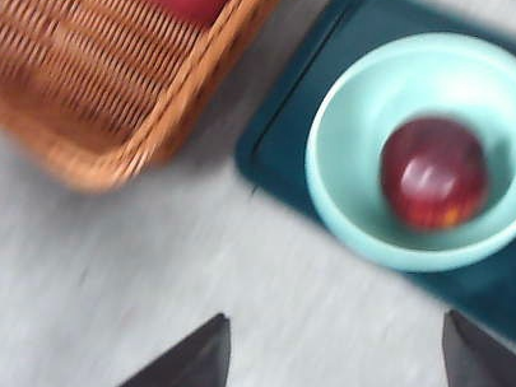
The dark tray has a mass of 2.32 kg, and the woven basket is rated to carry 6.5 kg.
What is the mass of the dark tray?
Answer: 2.32 kg
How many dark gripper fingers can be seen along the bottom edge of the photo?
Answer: There are two dark gripper fingers.
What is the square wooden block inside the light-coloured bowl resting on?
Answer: It's a round, dark red object, not a wooden block.
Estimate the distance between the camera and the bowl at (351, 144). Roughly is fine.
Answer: About 13 inches
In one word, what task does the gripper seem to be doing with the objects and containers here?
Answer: Transferring
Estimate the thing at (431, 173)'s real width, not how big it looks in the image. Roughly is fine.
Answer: About 2 inches
